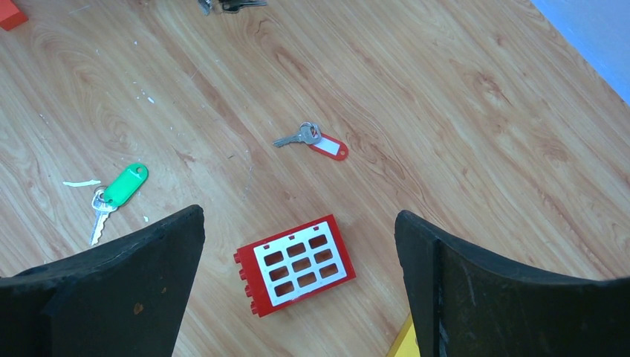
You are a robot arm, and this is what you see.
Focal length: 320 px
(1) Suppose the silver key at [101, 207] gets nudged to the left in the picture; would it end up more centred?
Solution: no
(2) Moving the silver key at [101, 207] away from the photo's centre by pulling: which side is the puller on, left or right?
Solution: left
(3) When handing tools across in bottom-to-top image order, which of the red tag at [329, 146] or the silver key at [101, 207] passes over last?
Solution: the red tag
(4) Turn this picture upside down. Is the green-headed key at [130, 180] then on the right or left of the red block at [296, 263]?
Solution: right
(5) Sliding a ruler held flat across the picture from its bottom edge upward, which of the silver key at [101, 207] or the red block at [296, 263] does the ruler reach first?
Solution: the red block
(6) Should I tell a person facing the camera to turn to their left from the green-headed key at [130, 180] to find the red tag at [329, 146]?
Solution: yes
